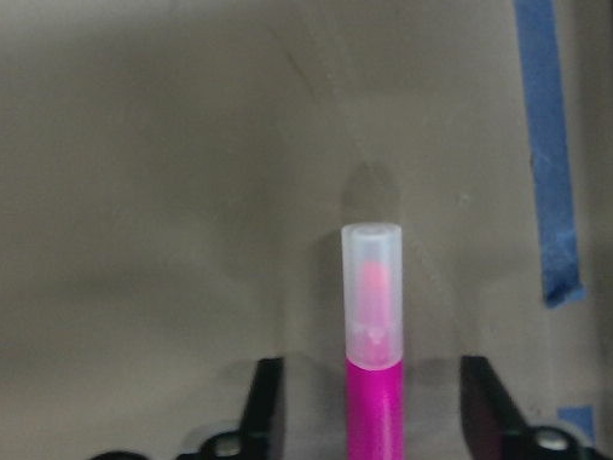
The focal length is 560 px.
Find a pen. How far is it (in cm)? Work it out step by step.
Location: (369, 243)
Edge pixels: (346, 349), (402, 348)
Size in the image = sqrt((402 - 346)**2 + (349 - 348)**2) = 56 px
Physical size ~ 1.4 cm
Distance from the camera = focal length * physical size / size in the image = 560 * 1.4 / 56 = 14.0 cm
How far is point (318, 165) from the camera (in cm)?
14.9
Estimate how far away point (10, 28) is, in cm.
14.4
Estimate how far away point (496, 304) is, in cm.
15.4
